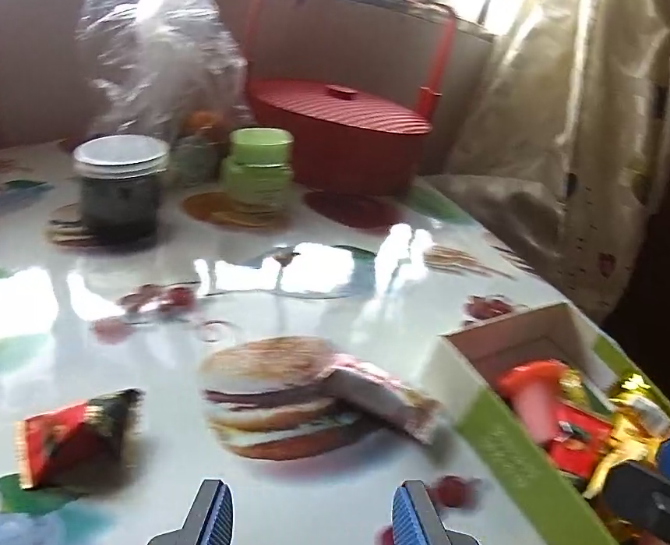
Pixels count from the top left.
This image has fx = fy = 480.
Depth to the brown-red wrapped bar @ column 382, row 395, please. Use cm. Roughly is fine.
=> 24 cm
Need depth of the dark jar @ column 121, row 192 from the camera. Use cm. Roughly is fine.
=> 32 cm
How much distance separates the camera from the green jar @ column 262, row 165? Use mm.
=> 391 mm
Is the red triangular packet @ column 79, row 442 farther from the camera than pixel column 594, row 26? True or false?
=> False
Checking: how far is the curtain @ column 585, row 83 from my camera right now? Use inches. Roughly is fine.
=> 25 in
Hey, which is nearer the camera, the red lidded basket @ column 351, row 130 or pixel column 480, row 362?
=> Pixel column 480, row 362
